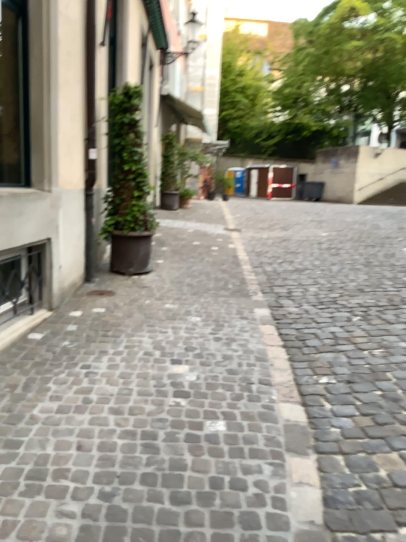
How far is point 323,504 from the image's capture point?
1925 mm

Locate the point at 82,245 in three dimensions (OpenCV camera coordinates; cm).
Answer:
(-121, -24, 445)

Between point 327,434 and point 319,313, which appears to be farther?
point 319,313

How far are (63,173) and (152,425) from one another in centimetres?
245

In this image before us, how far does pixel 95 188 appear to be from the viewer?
486 cm

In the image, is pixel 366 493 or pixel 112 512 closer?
pixel 112 512

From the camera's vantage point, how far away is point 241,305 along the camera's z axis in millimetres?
4445

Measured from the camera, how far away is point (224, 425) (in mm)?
2412

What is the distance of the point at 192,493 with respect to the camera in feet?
6.28

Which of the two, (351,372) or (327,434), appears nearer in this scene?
(327,434)

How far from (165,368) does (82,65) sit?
3100 millimetres

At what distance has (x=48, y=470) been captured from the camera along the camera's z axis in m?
2.00

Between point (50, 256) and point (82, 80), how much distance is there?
1.80 metres

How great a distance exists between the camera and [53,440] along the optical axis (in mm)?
2191

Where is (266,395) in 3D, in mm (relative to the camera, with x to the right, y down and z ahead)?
(387, 782, 2760)

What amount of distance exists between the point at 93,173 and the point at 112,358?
2.42m

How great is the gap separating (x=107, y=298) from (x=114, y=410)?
6.43ft

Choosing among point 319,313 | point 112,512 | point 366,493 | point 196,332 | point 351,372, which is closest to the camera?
point 112,512

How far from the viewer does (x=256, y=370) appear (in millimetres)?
3080

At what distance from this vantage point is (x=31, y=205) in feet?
11.0

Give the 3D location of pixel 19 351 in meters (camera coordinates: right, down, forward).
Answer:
(-1.29, 0.57, 3.11)

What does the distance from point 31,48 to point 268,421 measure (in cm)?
329

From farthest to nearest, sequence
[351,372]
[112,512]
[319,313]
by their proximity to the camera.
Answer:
[319,313]
[351,372]
[112,512]
